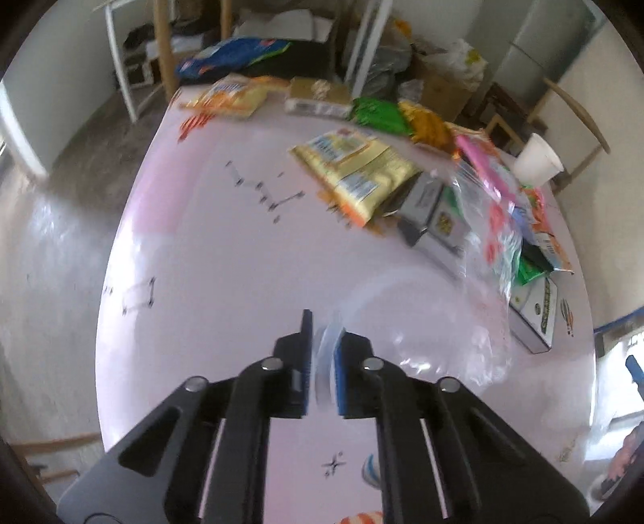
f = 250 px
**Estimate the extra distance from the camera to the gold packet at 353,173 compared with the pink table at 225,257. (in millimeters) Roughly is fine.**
The gold packet at 353,173 sits 36 millimeters further back.

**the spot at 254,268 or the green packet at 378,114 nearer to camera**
The spot at 254,268 is closest.

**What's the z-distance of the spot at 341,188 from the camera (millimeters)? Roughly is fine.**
It's roughly 185 millimeters from the lens.

